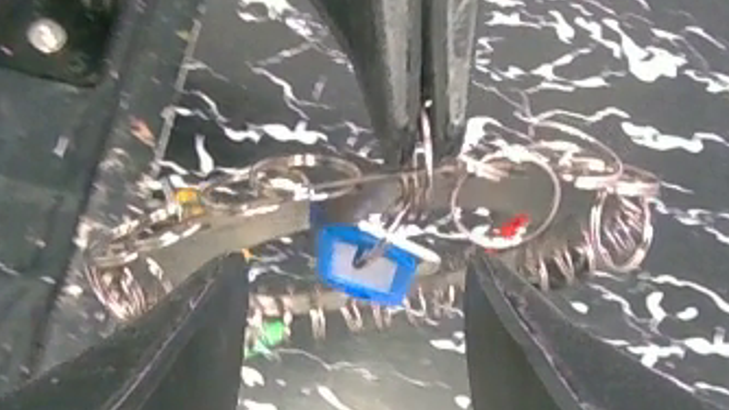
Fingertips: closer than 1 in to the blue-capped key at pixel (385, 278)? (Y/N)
Y

